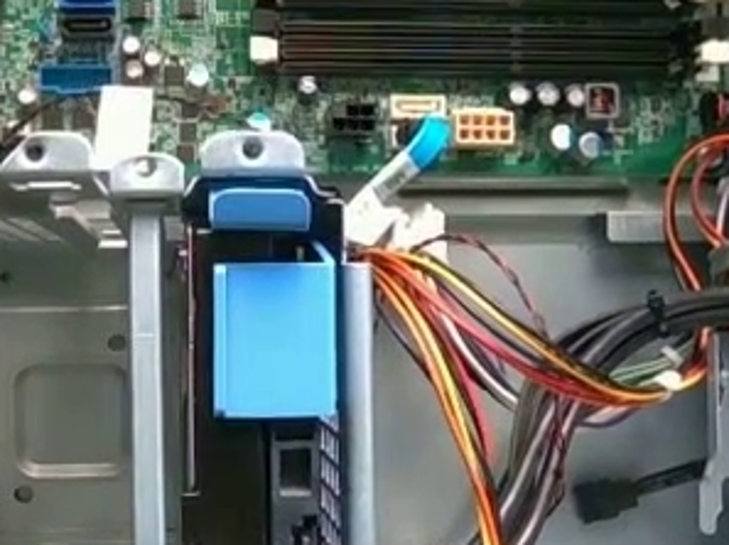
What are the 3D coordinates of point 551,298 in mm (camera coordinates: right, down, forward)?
(62, 9, 338)

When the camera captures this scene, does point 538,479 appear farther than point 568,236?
No

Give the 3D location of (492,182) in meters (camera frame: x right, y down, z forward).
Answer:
(0.041, -0.029, 0.327)

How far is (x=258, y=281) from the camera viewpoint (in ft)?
0.539

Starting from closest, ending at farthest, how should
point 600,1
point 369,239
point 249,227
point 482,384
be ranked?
point 249,227, point 369,239, point 482,384, point 600,1

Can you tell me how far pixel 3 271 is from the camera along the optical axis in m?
0.305

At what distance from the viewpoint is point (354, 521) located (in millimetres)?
174

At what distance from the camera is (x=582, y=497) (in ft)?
1.107

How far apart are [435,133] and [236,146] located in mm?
116

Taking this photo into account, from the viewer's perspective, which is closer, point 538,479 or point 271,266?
point 271,266

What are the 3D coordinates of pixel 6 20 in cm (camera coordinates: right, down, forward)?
(-11.2, -7.9, 29.4)

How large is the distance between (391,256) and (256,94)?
7.6 cm

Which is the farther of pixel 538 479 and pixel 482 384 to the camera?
pixel 482 384

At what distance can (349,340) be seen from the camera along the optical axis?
0.573 feet

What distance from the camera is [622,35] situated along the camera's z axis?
0.325 metres

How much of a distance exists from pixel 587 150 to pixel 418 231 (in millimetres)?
60

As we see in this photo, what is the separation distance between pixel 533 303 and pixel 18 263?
172 mm

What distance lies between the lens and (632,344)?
0.954 ft

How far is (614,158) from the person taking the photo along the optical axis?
1.085 ft

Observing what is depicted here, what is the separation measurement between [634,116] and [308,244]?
0.640 feet

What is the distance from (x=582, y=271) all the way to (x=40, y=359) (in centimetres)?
18.4

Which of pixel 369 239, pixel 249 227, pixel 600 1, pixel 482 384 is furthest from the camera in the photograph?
pixel 600 1

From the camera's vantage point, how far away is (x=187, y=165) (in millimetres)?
304
